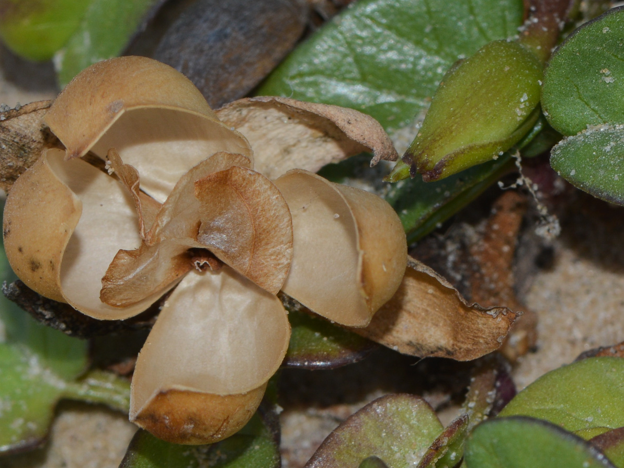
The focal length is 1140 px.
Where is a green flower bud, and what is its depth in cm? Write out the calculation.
Location: (477, 112)
Edge pixels: (396, 179), (532, 54)
Size in pixels = sqrt((532 - 396)**2 + (179 - 54)**2) = 185 px
Real size ~ 1.1 cm
Distance from the camera = focal length * real size / size in pixels = 1140 * 1.1 / 185 = 6.8 cm
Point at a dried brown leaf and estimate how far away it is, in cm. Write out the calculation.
Location: (303, 134)
Edge pixels: (220, 119), (392, 144)
Size in pixels = sqrt((392 - 220)**2 + (144 - 119)**2) = 174 px
Real size ~ 1.0 cm
Distance from the camera = focal length * real size / size in pixels = 1140 * 1.0 / 174 = 6.6 cm
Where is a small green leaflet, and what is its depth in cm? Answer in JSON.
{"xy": [400, 43], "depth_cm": 7.9}
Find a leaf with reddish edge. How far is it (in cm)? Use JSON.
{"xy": [345, 454], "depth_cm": 6.9}
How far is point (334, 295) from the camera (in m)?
0.07
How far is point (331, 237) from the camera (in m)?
0.07
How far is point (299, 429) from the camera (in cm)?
8.1
